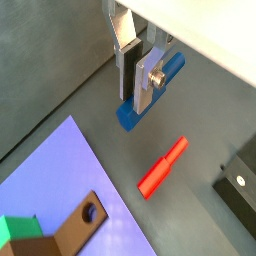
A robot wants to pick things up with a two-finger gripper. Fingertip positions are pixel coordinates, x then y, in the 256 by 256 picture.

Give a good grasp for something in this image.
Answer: [[154, 154], [173, 181]]

